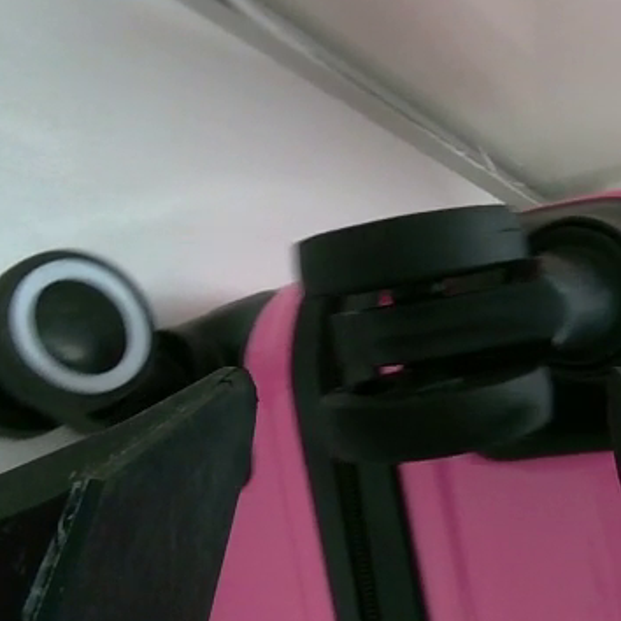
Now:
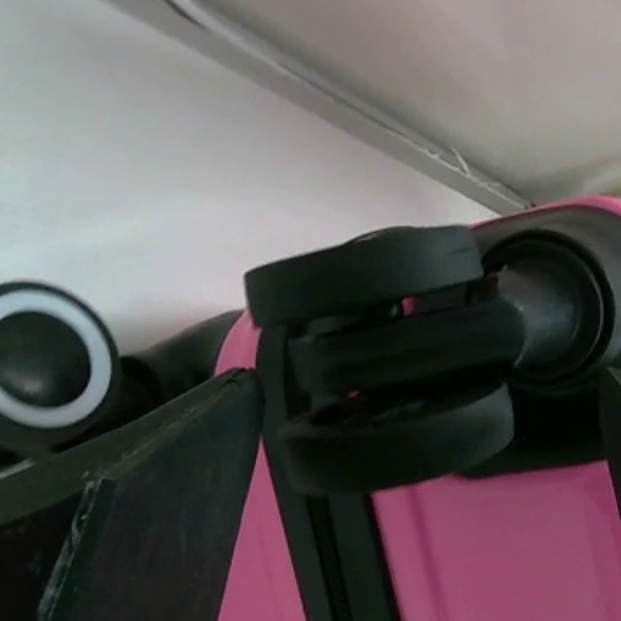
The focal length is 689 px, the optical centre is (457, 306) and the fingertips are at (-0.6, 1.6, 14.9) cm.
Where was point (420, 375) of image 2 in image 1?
[461, 351]
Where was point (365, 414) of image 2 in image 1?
[408, 387]
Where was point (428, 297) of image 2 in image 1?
[470, 276]
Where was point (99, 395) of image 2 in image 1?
[136, 365]
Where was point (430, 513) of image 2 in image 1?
[457, 489]
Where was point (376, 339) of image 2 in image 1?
[419, 314]
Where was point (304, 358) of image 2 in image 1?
[346, 331]
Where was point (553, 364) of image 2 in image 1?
[590, 349]
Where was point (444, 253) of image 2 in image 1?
[489, 232]
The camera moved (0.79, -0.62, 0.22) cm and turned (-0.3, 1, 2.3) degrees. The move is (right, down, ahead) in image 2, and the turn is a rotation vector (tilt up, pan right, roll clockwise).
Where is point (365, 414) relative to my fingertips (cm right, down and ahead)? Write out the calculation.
Same point in image 1: (408, 387)
Lens distortion: small
Corrected for the turn = (408, 387) rotated by (0.3, -1, -2.3) degrees = (399, 386)
Shift in x = 399 − 365 = 34 px
Pixels from centre = 399 − 457 = -58 px
Depth = (focal length × move right − pixels from centre × move ahead) ÷ shift = (689 × 0.79 − (-58) × 0.22) ÷ 34 = (544.31 − (-12.76)) ÷ 34 = 557.07 ÷ 34 = 16.4 cm
Right of the camera = (x − centre x) × depth ÷ focal length = (365 − 457) × 16.4 ÷ 689 = -2.2 cm
Down from the camera = (y − centre y) × depth ÷ focal length = (414 − 306) × 16.4 ÷ 689 = 2.6 cm
Offset = (right, down, depth) − fingertips = (-2.2, 2.6, 16.4) − (-0.6, 1.6, 14.9) = (-1.6, 1.0, 1.5) cm
Between the fingers? maybe
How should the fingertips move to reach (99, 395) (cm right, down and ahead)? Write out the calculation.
Same point in image 1: (136, 365)
Lens distortion: small, but the point shifts too little to triangulate reliably
Estimated depth ≈ 22.6 cm
Right of the camera ≈ -11.9 cm
Down from the camera ≈ 3.0 cm
Offset = (right, down, depth) − fingertips = (-11.9, 3.0, 22.6) − (-0.6, 1.6, 14.9) = (-11.3, 1.4, 7.7) cm
Between the fingers? no
